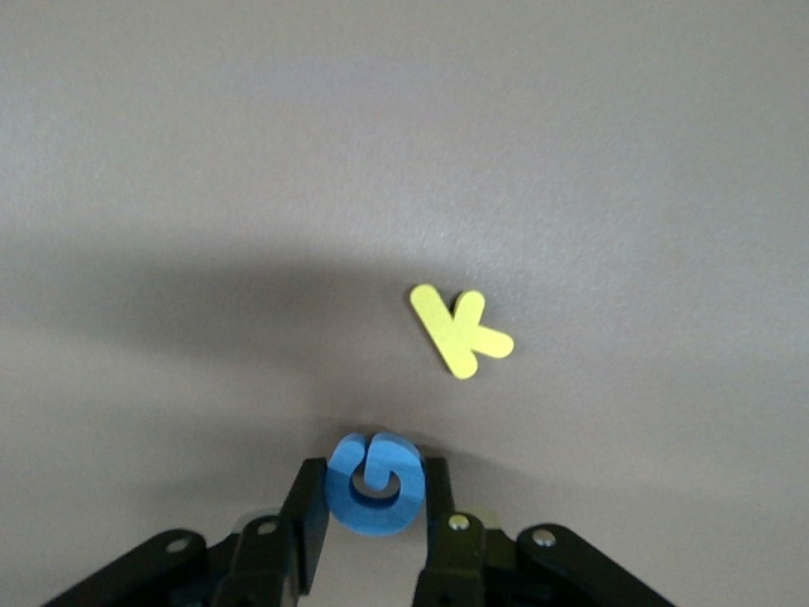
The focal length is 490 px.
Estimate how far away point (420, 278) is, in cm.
16.0
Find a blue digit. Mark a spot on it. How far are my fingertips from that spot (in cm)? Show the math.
Where the fingertips would meet: pixel (374, 483), depth ≈ 16.4 cm
Blue digit: pixel (392, 455), depth ≈ 14.8 cm
Ahead = object depth − fingertip depth = 14.8 − 16.4 = -1.6 cm
Right of the fingertips ≈ 0.6 cm
Down from the fingertips ≈ -1.4 cm
Total distance = √(ahead² + right² + down²) = √((-1.6)² + 0.6² + (-1.4)²) = 2.2 cm
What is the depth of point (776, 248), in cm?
16.5
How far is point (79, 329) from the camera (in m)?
0.154
